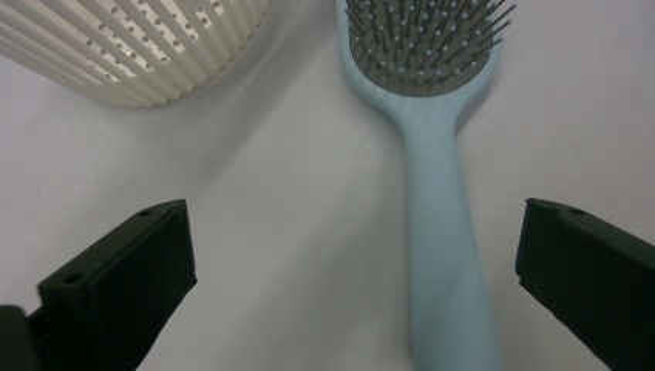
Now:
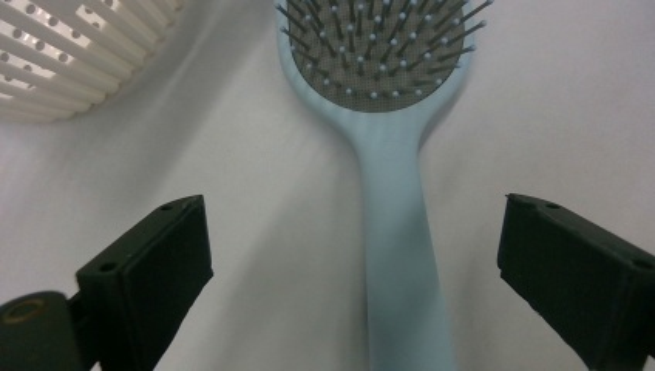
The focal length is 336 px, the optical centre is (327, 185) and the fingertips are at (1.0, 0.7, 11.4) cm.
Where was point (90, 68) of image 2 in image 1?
[185, 63]
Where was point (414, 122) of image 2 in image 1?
[452, 108]
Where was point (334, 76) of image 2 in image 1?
[386, 64]
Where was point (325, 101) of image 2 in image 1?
[376, 87]
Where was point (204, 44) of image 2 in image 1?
[276, 53]
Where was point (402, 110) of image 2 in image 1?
[441, 96]
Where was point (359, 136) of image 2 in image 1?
[404, 121]
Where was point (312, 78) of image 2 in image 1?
[368, 66]
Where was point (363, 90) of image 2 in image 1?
[409, 76]
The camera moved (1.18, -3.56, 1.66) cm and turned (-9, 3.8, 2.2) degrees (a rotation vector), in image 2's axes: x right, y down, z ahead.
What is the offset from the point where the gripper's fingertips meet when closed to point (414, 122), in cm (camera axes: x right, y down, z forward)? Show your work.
Match in image 1: (452, 108)
Lens distortion: small
Corrected for the turn = (452, 108) rotated by (9, -3.8, -2.2) degrees = (429, 48)
Disparity in y = 48 - 122 = -74 px
Pixels from centre = 48 - 185 = -137 px
Depth = (focal length · move down - pixels from centre · move ahead) / disparity = (336 · (-3.56) - (-137) · 1.66) / (-74) = (-1196.16 - (-227.42)) / (-74) = -968.74 / (-74) = 13.1 cm
Right of the camera = (x - centre x) · depth / focal length = (414 - 327) · 13.1 / 336 = 3.4 cm
Down from the camera = (y - centre y) · depth / focal length = (122 - 185) · 13.1 / 336 = -2.5 cm
From the fingertips = (right, down, depth) - fingertips = (3.4, -2.5, 13.1) - (1.0, 0.7, 11.4) = (2.4, -3.2, 1.7) cm
Between the fingers? no
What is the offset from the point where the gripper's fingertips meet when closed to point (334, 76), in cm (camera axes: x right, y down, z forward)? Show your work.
Match in image 1: (386, 64)
Lens distortion: small
Corrected for the turn = (386, 64) rotated by (9, -3.8, -2.2) degrees = (361, 0)
Disparity in y = 0 - 76 = -76 px
Pixels from centre = 0 - 185 = -185 px
Depth = (focal length · move down - pixels from centre · move ahead) / disparity = (336 · (-3.56) - (-185) · 1.66) / (-76) = (-1196.16 - (-307.1)) / (-76) = -889.06 / (-76) = 11.7 cm
Right of the camera = (x - centre x) · depth / focal length = (334 - 327) · 11.7 / 336 = 0.2 cm
Down from the camera = (y - centre y) · depth / focal length = (76 - 185) · 11.7 / 336 = -3.8 cm
From the fingertips = (right, down, depth) - fingertips = (0.2, -3.8, 11.7) - (1.0, 0.7, 11.4) = (-0.8, -4.5, 0.3) cm
Between the fingers? no
